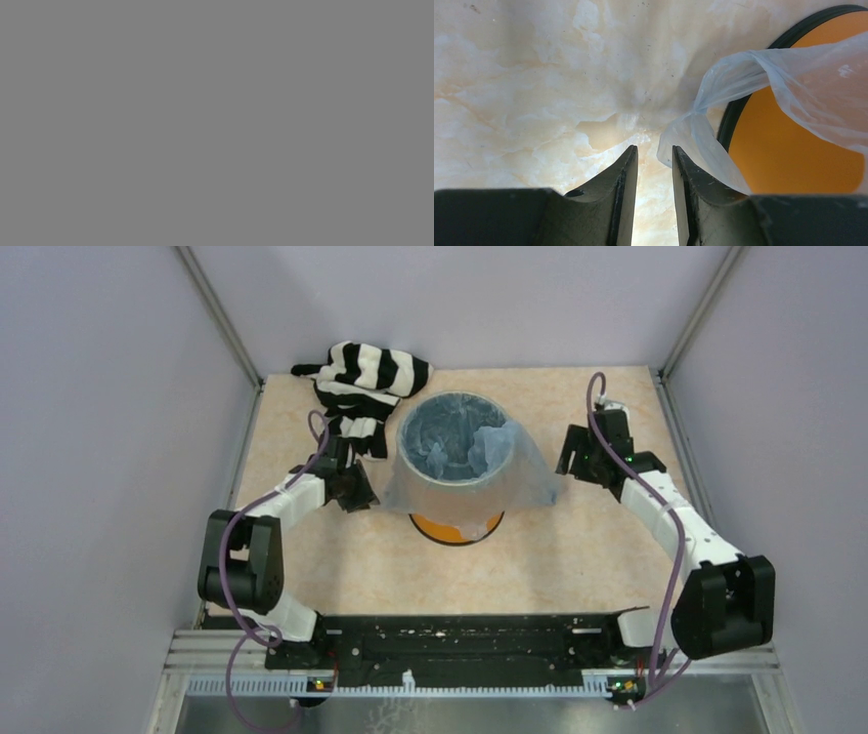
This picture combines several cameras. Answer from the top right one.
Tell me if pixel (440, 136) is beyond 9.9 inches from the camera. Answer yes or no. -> No.
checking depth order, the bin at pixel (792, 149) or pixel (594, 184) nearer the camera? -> Pixel (594, 184).
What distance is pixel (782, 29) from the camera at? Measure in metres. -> 0.181 metres.
